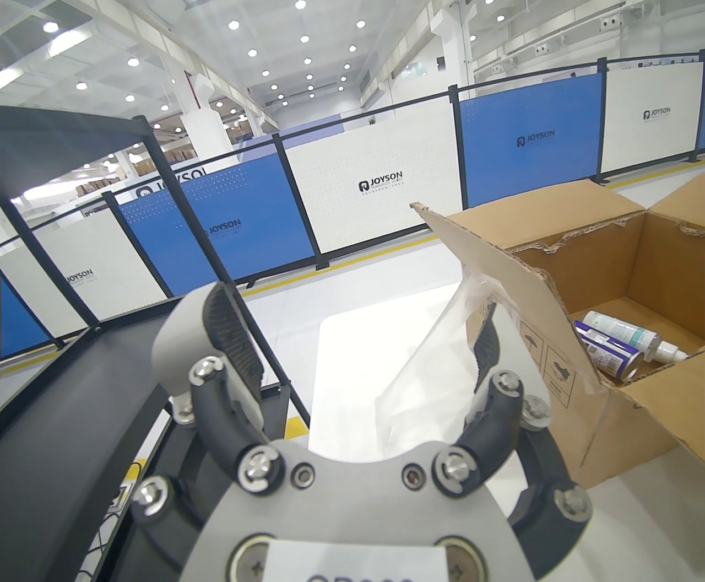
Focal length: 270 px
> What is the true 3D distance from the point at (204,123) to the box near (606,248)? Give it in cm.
419.9cm
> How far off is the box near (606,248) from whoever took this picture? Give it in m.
0.384m
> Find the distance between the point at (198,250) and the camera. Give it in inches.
90.3in
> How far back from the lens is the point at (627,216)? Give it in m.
0.366m
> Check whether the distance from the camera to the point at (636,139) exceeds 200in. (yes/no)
no
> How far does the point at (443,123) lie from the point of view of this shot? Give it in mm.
2163mm
